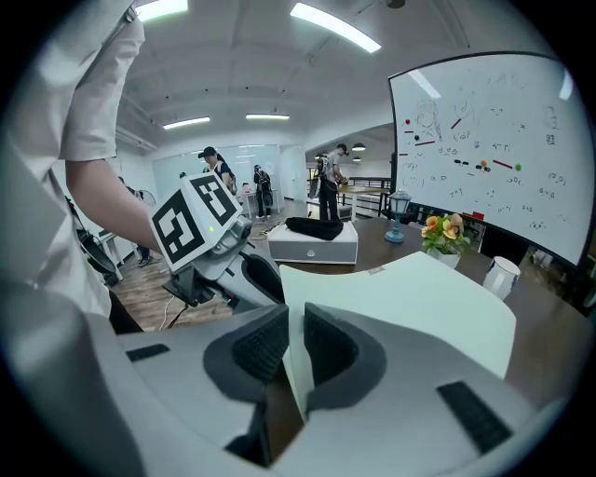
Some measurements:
Operator: What's the distance to the spot at (181, 170) from the camera position?
Robot: 3.39m.
Operator: I'm trying to figure out if the spot at (344, 136) or the spot at (250, 304) is closer to the camera. Which?
Robot: The spot at (250, 304).
Operator: which one is more distant the spot at (307, 129) or the spot at (269, 201)
Robot: The spot at (307, 129).
Operator: At what distance from the camera does the spot at (346, 124) appear?
Robot: 2.92m.
Operator: The spot at (250, 304) from the spot at (269, 201), distance?
Robot: 3.46m.
Operator: What's the distance between the spot at (344, 136) and the spot at (412, 182)?
Robot: 3.43m.
Operator: depth of the spot at (412, 182)
Robot: 0.71m.
